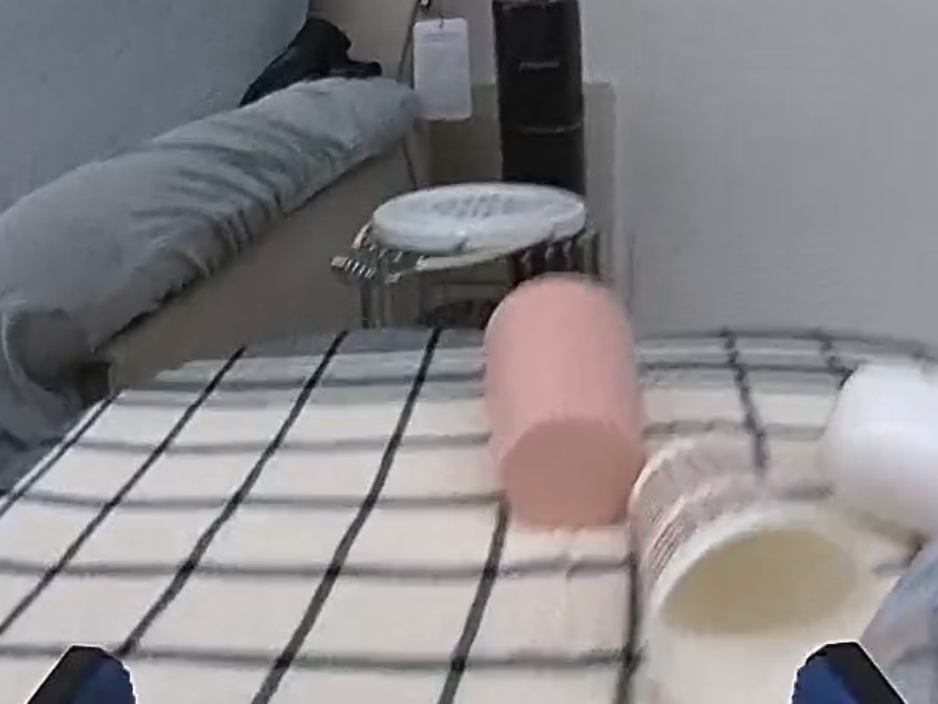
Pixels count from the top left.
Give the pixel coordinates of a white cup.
x=908, y=447
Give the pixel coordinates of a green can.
no green can visible
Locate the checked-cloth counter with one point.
x=309, y=576
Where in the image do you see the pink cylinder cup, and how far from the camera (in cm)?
x=566, y=419, 32.8 cm
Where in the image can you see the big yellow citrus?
not in the image
